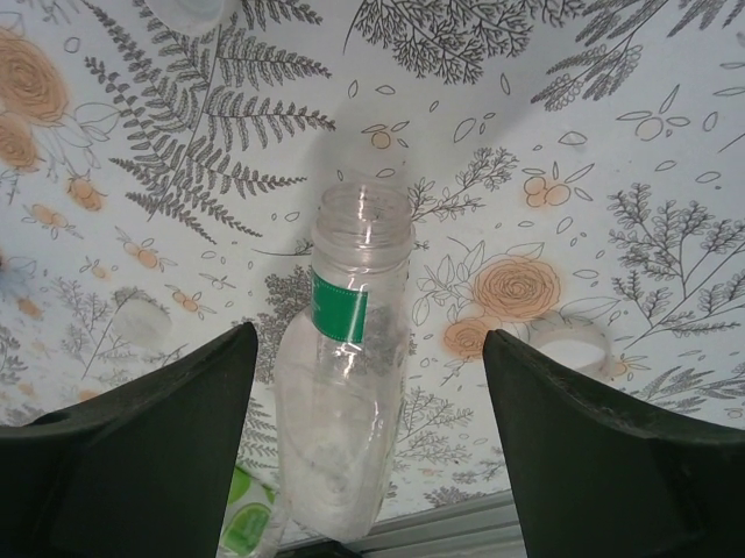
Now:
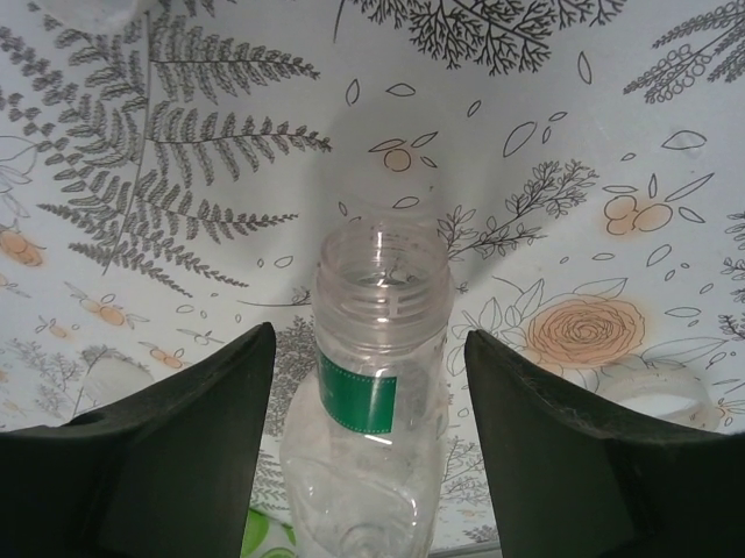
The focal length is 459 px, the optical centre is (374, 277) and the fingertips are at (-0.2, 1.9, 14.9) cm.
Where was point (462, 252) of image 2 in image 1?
[425, 215]
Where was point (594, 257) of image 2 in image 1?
[519, 224]
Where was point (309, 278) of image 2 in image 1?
[309, 231]
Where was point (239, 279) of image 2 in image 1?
[255, 230]
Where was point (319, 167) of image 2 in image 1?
[325, 142]
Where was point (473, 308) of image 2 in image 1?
[432, 263]
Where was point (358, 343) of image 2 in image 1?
[343, 265]
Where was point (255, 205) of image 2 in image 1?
[276, 168]
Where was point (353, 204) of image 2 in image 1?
[347, 171]
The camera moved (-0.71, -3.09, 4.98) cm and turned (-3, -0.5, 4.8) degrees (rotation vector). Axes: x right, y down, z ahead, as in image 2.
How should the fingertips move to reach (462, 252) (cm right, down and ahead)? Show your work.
Same point in image 1: (425, 215)
Lens distortion: small
Without the rotation = (425, 215) rotated by (3, 0.5, -4.8) degrees = (423, 186)
Disparity in y = 186 - 252 = -66 px
Pixels from centre = 186 - 277 = -91 px
Depth = (focal length * move down - pixels from centre * move ahead) / disparity = (459 * (-3.09) - (-91) * 4.98) / (-66) = (-1418.31 - (-453.18)) / (-66) = -965.13 / (-66) = 14.6 cm
Right of the camera = (x - centre x) * depth / focal length = (462 - 374) * 14.6 / 459 = 2.8 cm
Down from the camera = (y - centre y) * depth / focal length = (252 - 277) * 14.6 / 459 = -0.8 cm
From the fingertips = (right, down, depth) - fingertips = (2.8, -0.8, 14.6) - (-0.2, 1.9, 14.9) = (3.0, -2.7, -0.3) cm
Between the fingers? no
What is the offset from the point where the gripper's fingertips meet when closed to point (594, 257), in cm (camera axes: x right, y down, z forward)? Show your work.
Same point in image 1: (519, 224)
Lens distortion: small
Without the rotation = (519, 224) rotated by (3, 0.5, -4.8) degrees = (519, 187)
Disparity in x = 519 - 594 = -75 px
Pixels from centre = 519 - 374 = 145 px
Depth = (focal length * move right - pixels from centre * move ahead) / disparity = (459 * (-0.71) - 145 * 4.98) / (-75) = (-325.89 - 722.1) / (-75) = -1047.99 / (-75) = 14.0 cm
Right of the camera = (x - centre x) * depth / focal length = (594 - 374) * 14.0 / 459 = 6.7 cm
Down from the camera = (y - centre y) * depth / focal length = (257 - 277) * 14.0 / 459 = -0.6 cm
From the fingertips = (right, down, depth) - fingertips = (6.7, -0.6, 14.0) - (-0.2, 1.9, 14.9) = (6.9, -2.5, -0.9) cm
Between the fingers? no
